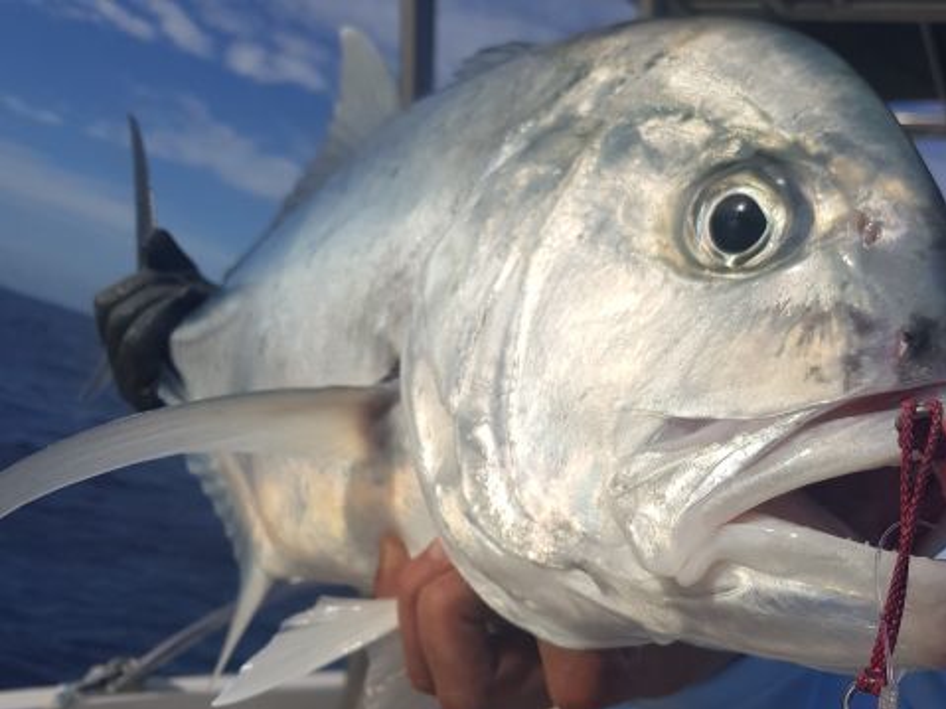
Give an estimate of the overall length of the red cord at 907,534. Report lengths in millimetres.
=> ~77 mm
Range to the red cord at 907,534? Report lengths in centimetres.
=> ~41.1 cm
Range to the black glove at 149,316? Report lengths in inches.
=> ~36.0 in
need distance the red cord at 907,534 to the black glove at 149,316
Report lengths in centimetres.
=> ~60.3 cm
